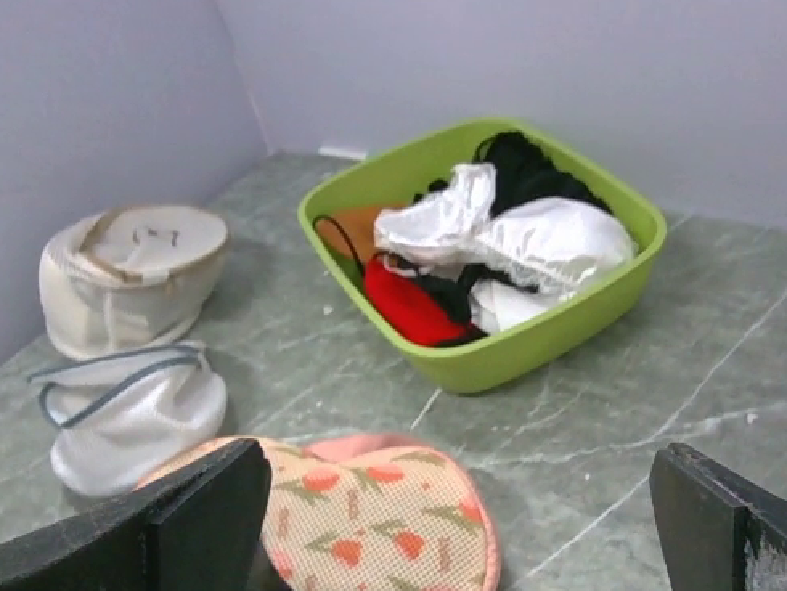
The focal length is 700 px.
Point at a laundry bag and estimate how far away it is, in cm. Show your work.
Pixel: (129, 270)
Endpoints: (41, 295), (224, 260)
Size in the image = sqrt((224 - 41)^2 + (295 - 260)^2) = 186 px
True size: about 18.1 cm
Depth = focal length * true size / size in the image = 700 * 18.1 / 186 = 68.1 cm
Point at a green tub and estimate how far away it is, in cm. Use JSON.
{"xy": [474, 366], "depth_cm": 57.5}
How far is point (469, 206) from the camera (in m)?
0.676
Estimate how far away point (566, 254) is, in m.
0.604
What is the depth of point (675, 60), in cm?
66.3
